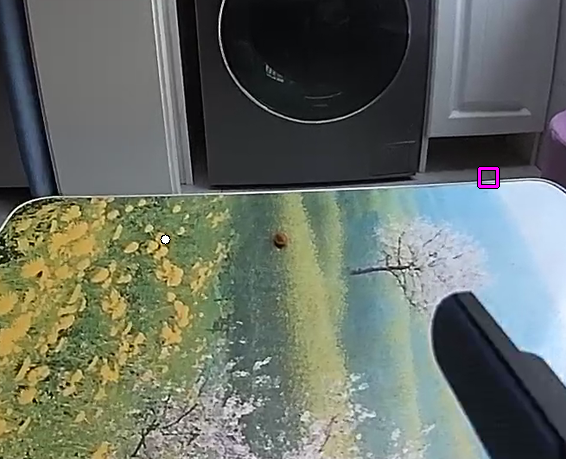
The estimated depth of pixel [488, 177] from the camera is one thousand four hundred ninety-three millimetres.
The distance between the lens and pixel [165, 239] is four hundred sixty-six millimetres.
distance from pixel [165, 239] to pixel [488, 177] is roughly one thousand two hundred sixty-one millimetres
